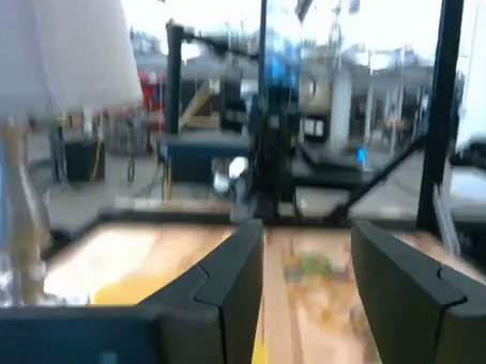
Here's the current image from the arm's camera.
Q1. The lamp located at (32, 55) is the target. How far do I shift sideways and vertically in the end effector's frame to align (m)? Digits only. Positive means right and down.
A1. [-0.202, -0.052]

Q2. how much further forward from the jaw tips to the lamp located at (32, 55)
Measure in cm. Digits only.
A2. 18.7

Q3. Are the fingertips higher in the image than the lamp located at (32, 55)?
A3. no

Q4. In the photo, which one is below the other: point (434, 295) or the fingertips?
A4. point (434, 295)

